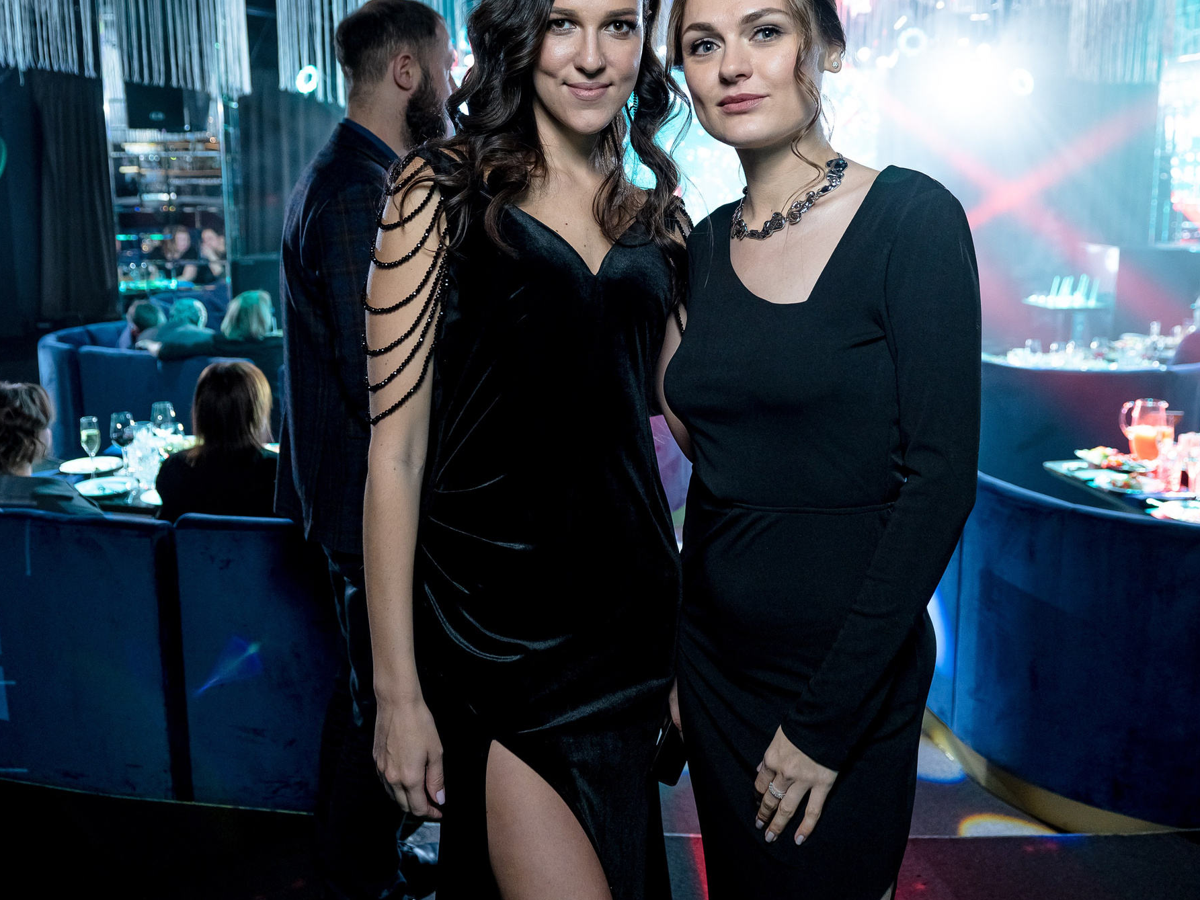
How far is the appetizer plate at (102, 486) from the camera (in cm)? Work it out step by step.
Endpoints: (76, 490), (137, 483)
True span ~ 19.4 cm
Span in pixels = sqrt((137 - 76)**2 + (490 - 483)**2) = 61 px
Focal length ~ 1150 px
Depth = focal length * true span / span in pixels = 1150 * 19.4 / 61 = 365.7 cm
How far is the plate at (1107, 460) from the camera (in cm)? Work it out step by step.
Endpoints: (1075, 452), (1148, 466)
True span ~ 25.2 cm
Span in pixels = sqrt((1148 - 1075)**2 + (466 - 452)**2) = 74 px
Depth = focal length * true span / span in pixels = 1150 * 25.2 / 74 = 391.6 cm
